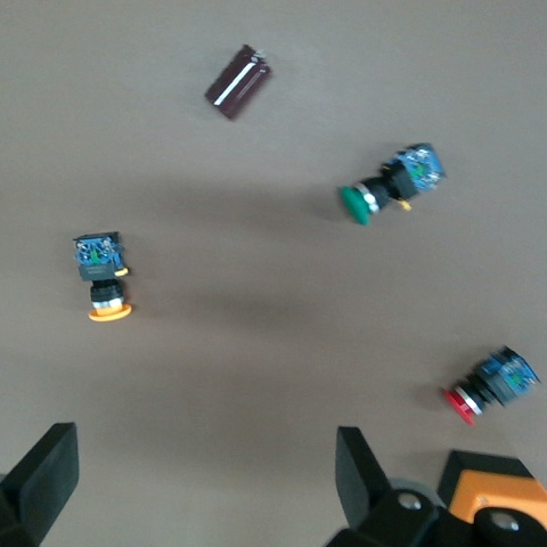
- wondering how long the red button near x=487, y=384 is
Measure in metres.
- around 0.079 m
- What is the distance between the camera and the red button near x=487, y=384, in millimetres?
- Around 416 mm.
